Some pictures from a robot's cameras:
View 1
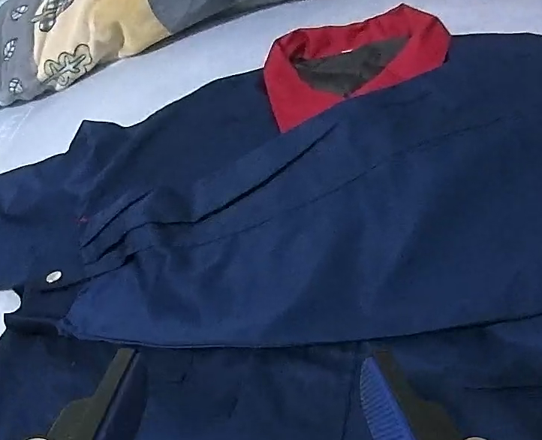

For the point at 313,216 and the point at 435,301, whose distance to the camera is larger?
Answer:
point at 313,216
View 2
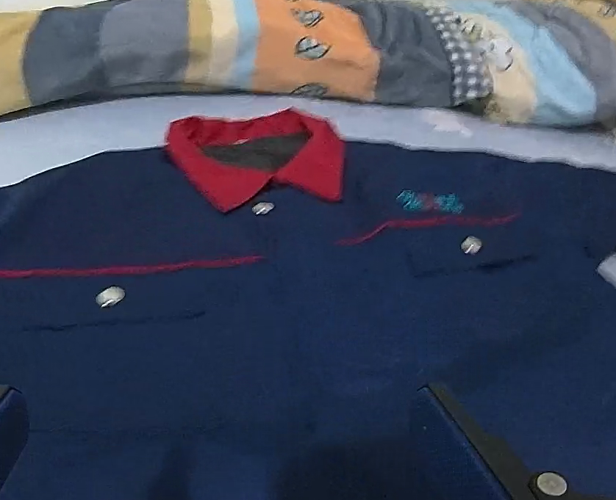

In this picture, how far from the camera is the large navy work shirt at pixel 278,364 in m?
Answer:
0.253
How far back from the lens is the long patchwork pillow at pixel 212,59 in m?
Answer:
0.537
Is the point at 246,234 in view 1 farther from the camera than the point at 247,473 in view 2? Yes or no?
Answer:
yes
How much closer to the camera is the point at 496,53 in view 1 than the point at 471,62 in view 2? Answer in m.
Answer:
0.258
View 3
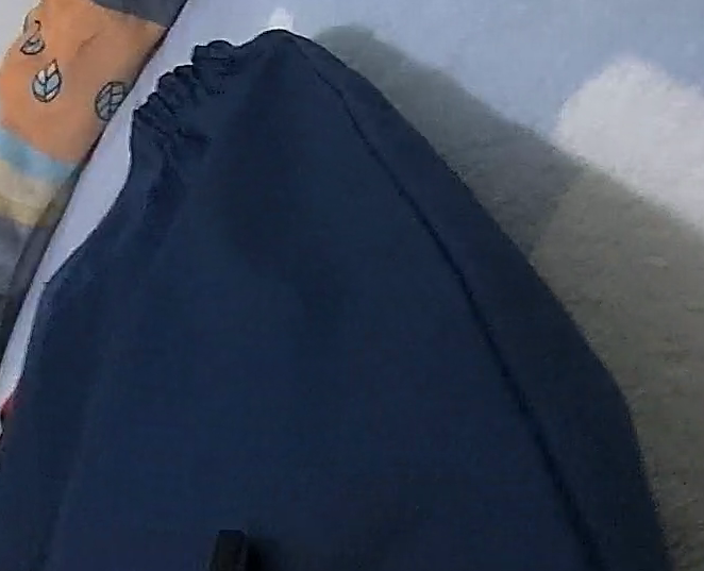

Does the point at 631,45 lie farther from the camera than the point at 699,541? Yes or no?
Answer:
yes
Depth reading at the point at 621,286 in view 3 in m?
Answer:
0.105
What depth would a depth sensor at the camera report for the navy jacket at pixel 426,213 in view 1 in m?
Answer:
0.259
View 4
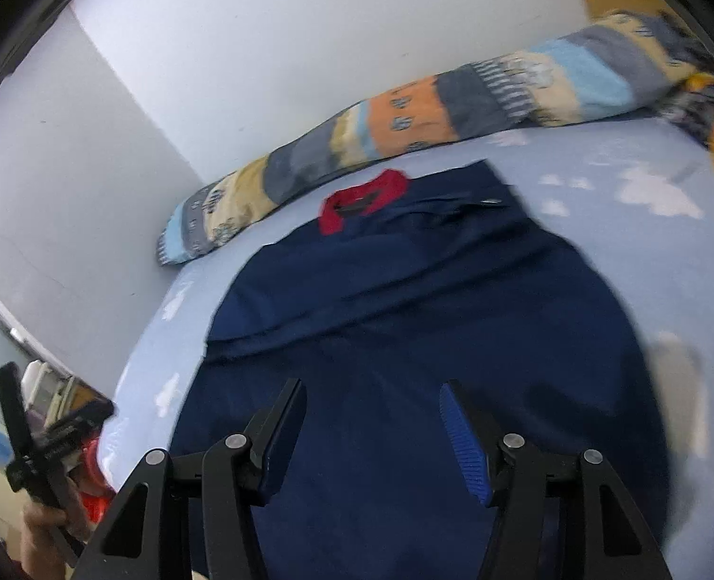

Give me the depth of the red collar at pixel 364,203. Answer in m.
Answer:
0.484
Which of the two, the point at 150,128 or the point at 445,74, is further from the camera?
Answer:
point at 150,128
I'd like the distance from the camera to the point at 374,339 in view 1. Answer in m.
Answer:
0.227
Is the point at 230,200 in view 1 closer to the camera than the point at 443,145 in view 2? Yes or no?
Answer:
yes
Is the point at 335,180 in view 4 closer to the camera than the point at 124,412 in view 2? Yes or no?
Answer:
no
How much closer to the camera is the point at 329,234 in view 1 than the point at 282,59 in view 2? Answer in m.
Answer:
0.278
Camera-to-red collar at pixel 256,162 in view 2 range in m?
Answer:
0.428
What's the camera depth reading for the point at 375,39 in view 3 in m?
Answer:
0.211
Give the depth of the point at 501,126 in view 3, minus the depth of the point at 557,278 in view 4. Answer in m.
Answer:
-0.061
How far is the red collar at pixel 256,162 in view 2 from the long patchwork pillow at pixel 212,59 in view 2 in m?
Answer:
0.207
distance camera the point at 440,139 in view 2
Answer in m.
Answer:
0.566
